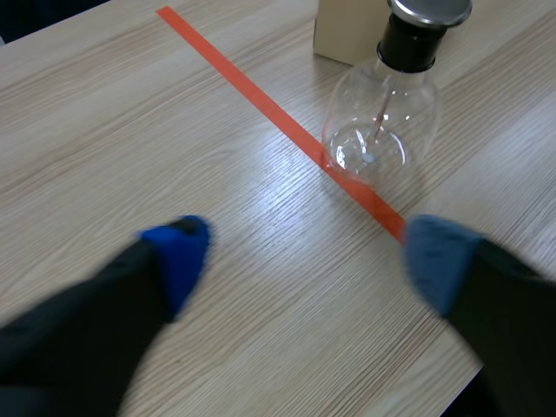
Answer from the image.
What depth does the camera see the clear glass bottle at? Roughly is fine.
26 cm
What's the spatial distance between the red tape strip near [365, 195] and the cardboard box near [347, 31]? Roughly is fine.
18 cm
